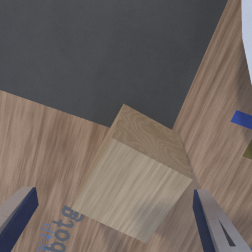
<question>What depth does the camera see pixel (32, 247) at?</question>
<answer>0.167 meters</answer>
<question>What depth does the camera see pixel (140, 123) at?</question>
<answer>0.115 meters</answer>
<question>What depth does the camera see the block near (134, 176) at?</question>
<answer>0.093 meters</answer>
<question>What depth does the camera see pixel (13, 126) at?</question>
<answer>0.138 meters</answer>
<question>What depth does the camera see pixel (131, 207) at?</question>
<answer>0.098 meters</answer>
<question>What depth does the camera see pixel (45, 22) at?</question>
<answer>0.119 meters</answer>
